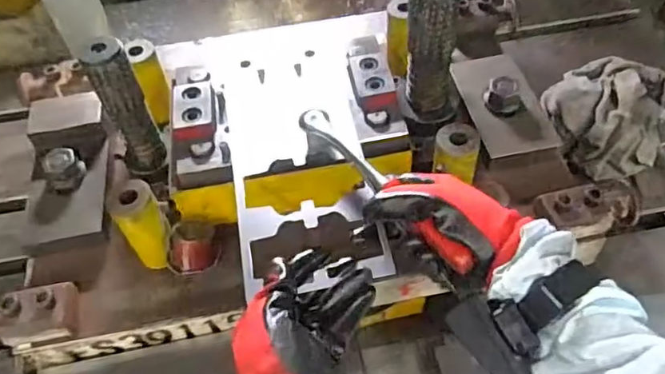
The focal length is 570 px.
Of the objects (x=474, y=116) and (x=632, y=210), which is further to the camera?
(x=474, y=116)

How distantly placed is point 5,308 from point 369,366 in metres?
0.359

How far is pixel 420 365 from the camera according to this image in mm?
615

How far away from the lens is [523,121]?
0.631 meters

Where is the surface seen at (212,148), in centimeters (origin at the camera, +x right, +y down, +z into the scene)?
(-11.4, -3.7, 54.8)

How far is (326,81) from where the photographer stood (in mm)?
595

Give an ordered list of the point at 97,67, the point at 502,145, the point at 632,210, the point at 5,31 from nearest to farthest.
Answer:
the point at 97,67, the point at 632,210, the point at 502,145, the point at 5,31

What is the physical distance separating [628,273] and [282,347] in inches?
20.30

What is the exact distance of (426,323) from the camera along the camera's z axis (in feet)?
2.070

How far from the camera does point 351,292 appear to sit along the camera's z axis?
44.1 cm

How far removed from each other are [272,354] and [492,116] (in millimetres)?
380

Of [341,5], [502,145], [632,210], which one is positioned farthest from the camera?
[341,5]

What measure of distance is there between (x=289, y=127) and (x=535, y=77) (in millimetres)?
545

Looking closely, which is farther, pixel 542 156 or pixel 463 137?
pixel 542 156

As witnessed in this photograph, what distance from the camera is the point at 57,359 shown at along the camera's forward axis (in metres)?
0.555

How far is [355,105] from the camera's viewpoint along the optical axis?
0.571 meters

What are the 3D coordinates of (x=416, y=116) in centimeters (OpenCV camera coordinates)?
(9.0, -7.6, 61.5)

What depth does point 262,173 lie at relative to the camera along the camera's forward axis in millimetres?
530

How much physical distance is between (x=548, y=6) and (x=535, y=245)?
781 mm

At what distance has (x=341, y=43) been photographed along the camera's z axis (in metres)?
0.644

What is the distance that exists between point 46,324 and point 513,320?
403 millimetres

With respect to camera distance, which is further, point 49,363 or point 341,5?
point 341,5

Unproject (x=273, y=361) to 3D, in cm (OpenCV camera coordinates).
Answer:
(-3.9, 11.6, 38.4)
